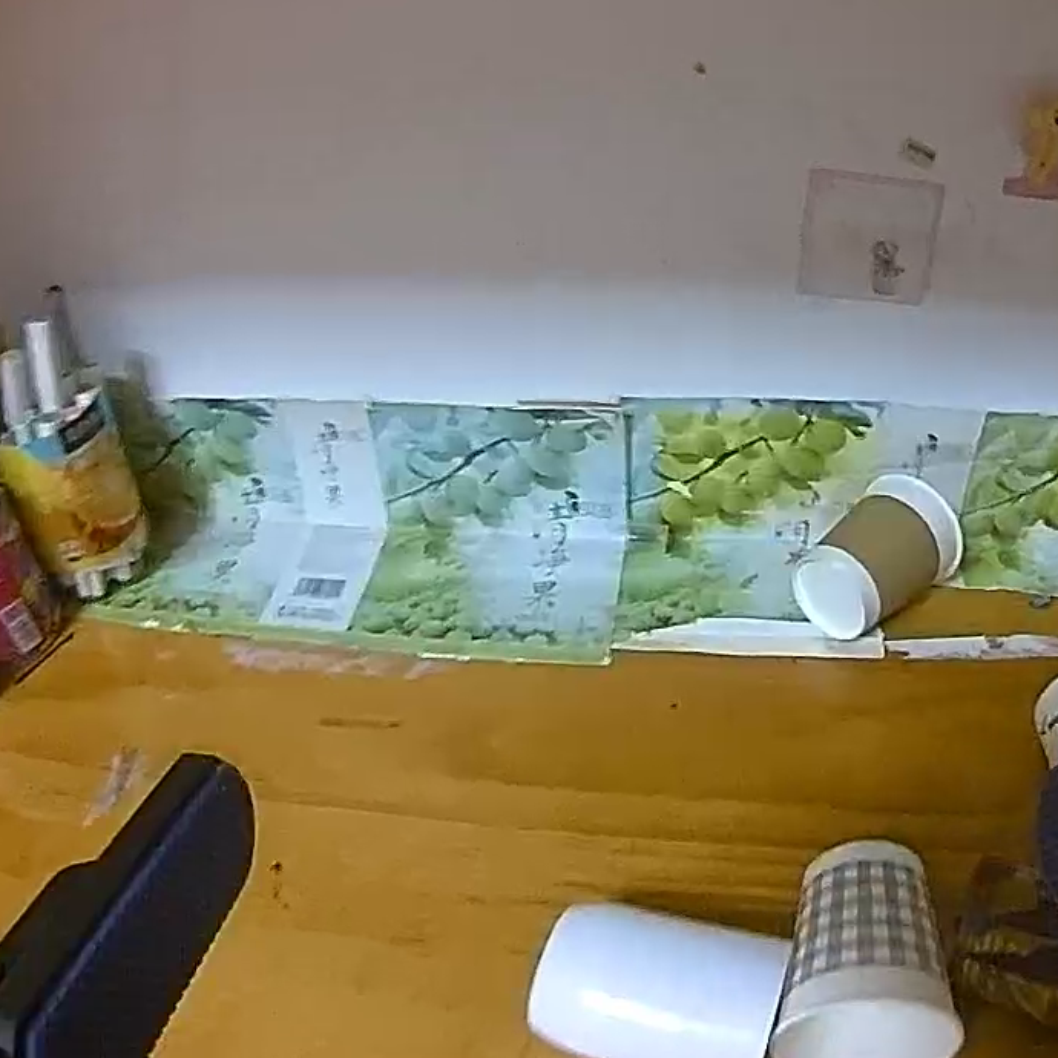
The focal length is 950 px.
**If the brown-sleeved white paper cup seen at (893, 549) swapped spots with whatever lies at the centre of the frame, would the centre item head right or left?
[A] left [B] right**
[B]

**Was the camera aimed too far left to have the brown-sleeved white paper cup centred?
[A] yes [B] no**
[A]

